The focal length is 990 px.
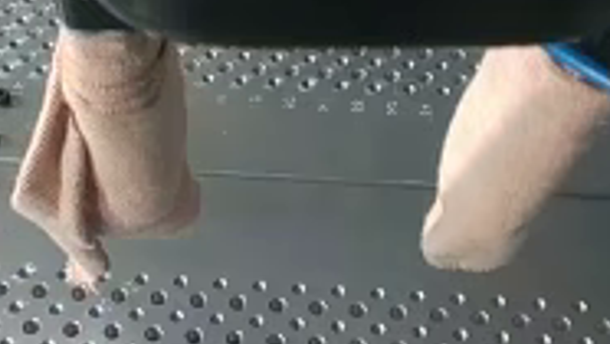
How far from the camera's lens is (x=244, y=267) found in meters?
0.520

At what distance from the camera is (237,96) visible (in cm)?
59.1

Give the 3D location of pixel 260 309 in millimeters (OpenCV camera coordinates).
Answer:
(-22, 70, 505)

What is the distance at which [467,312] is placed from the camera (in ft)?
1.672

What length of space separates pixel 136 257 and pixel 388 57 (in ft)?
0.675

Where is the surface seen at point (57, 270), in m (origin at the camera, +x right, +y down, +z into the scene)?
(-0.128, 0.051, 0.513)

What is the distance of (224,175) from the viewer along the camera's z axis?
556 millimetres

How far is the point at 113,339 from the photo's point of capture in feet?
1.613

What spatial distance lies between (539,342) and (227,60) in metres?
0.248

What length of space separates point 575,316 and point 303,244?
0.467ft

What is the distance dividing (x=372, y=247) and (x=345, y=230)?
17 millimetres

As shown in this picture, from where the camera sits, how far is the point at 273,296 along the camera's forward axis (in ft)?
1.677

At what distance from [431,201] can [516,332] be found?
8.7 cm

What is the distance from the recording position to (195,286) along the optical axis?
513mm

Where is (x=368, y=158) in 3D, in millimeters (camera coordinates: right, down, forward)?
(36, -8, 568)

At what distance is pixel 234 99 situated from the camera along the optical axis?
590 mm

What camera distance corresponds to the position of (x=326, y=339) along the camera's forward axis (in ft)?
1.633
